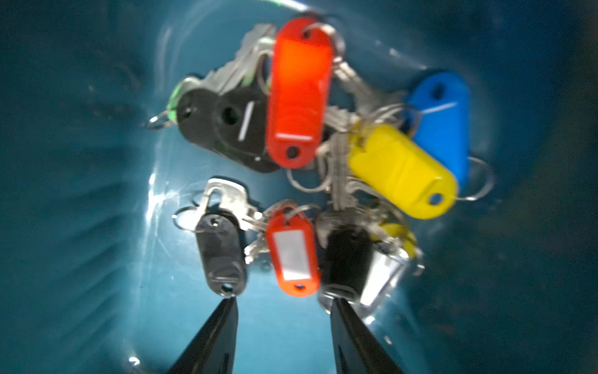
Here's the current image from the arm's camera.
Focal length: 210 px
(1) How far does the spot at [153, 240] lie from the point of view of this shot (cm)?
Solution: It's roughly 10.8 cm from the lens.
(2) Tell me the distance between the camera and the spot at [209, 47]. [cm]
Solution: Depth: 7.4 cm.
(3) Relative to the camera, is the spot at [265, 174] nearer than the spot at [210, 32]? Return a boolean.
Solution: false
